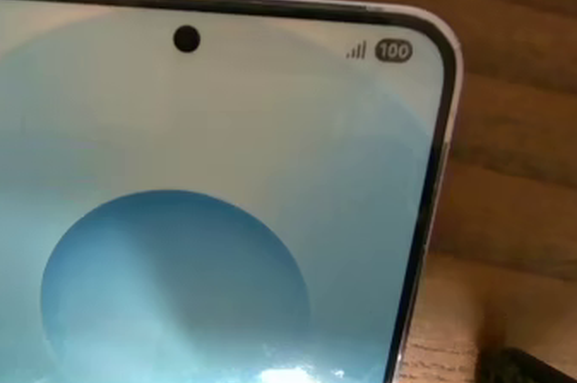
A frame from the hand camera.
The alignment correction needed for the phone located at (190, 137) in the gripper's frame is 0.2 centimetres left and 4.5 centimetres up.
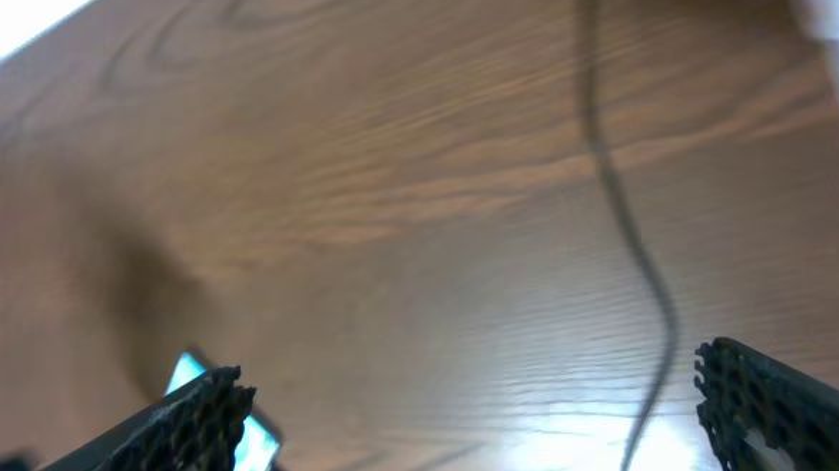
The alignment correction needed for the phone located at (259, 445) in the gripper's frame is 18.5 centimetres left and 30.1 centimetres down.
